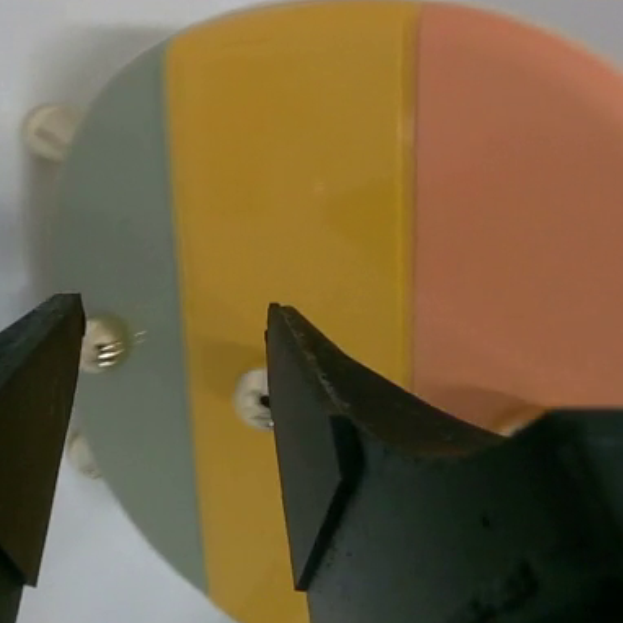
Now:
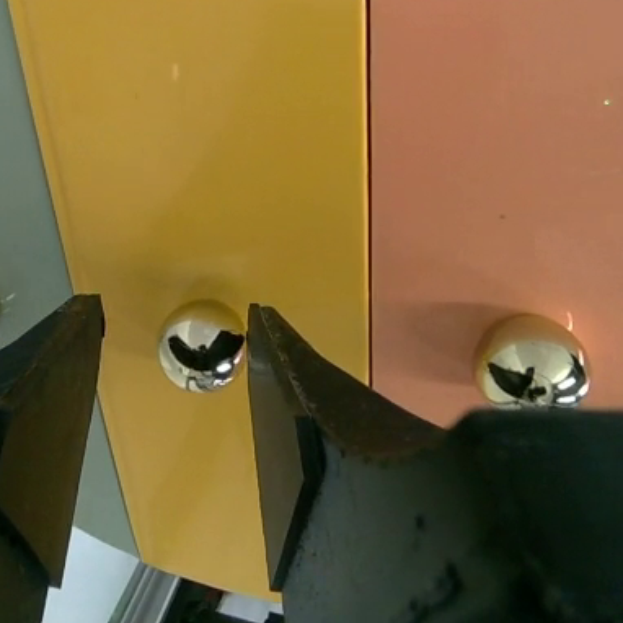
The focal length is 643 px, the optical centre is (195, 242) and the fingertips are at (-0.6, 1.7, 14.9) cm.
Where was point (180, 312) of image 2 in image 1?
[255, 362]
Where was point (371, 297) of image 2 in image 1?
[412, 371]
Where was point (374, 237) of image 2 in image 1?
[415, 320]
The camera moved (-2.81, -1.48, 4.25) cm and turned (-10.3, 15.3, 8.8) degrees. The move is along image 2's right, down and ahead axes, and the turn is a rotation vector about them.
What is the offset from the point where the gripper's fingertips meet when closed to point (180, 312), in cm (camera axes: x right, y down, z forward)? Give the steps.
Same point in image 1: (255, 362)
Lens distortion: small
Without the rotation = (255, 362) rotated by (10.3, -15.3, -8.8) degrees = (91, 248)
Parallax in x = 91 - 180 = -89 px
Pixels from centre = 91 - 195 = -104 px
Depth = (focal length * move right - pixels from centre * move ahead) / parallax = (643 * (-2.81) - (-104) * 4.25) / (-89) = (-1806.83 - (-442)) / (-89) = -1364.83 / (-89) = 15.3 cm
Right of the camera = (x - centre x) * depth / focal length = (180 - 195) * 15.3 / 643 = -0.4 cm
Down from the camera = (y - centre y) * depth / focal length = (312 - 242) * 15.3 / 643 = 1.7 cm
Offset = (right, down, depth) - fingertips = (-0.4, 1.7, 15.3) - (-0.6, 1.7, 14.9) = (0.2, 0.0, 0.4) cm
Between the fingers? yes
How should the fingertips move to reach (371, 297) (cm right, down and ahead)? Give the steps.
Same point in image 1: (412, 371)
Lens distortion: small
Without the rotation = (412, 371) rotated by (10.3, -15.3, -8.8) degrees = (238, 230)
Parallax in x = 238 - 371 = -133 px
Pixels from centre = 238 - 195 = 43 px
Depth = (focal length * move right - pixels from centre * move ahead) / parallax = (643 * (-2.81) - 43 * 4.25) / (-133) = (-1806.83 - 182.75) / (-133) = -1989.58 / (-133) = 15.0 cm
Right of the camera = (x - centre x) * depth / focal length = (371 - 195) * 15.0 / 643 = 4.1 cm
Down from the camera = (y - centre y) * depth / focal length = (297 - 242) * 15.0 / 643 = 1.3 cm
Offset = (right, down, depth) - fingertips = (4.1, 1.3, 15.0) - (-0.6, 1.7, 14.9) = (4.7, -0.4, 0.1) cm
Between the fingers? maybe
